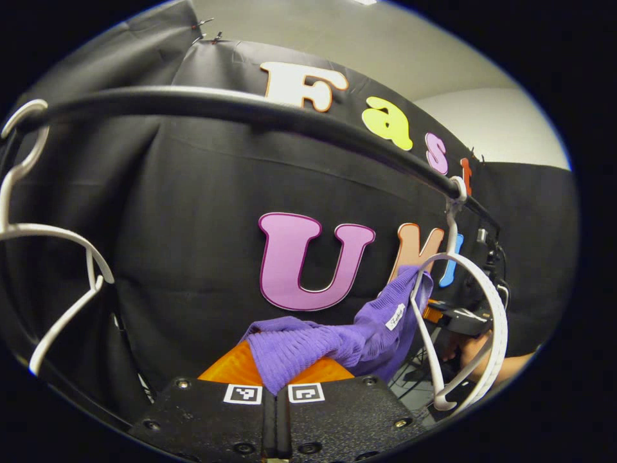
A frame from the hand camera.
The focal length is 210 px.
How far into the scene is the point at <107, 221>, counting from the camera?
A: 12.6 centimetres B: 23.0 centimetres
-> B
What distance separates the point at <302, 83> from the camera?
A: 86.5 centimetres B: 164.6 centimetres C: 45.4 centimetres
-> C
Depth reading at the point at <207, 321>?
A: 37.9 centimetres B: 55.5 centimetres
-> A
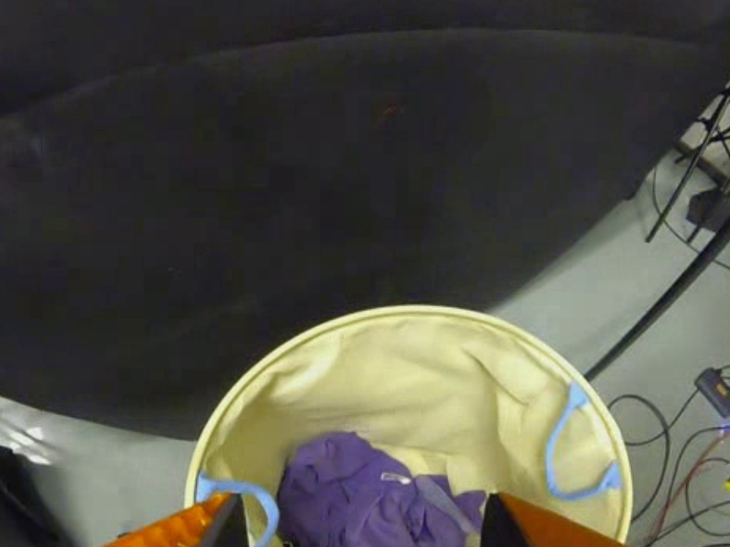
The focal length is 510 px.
How far into the scene is the point at <708, 208>, counting from the camera?
A: 109.2 centimetres B: 514.5 centimetres C: 237.1 centimetres D: 50.3 centimetres
-> A
What distance separates the point at <174, 297> from the camera?
A: 54.6 centimetres B: 84.1 centimetres C: 129.3 centimetres D: 199.0 centimetres
-> A
Depth reading at the point at <341, 286>?
A: 143.1 centimetres B: 66.7 centimetres C: 31.1 centimetres D: 306.8 centimetres
-> B
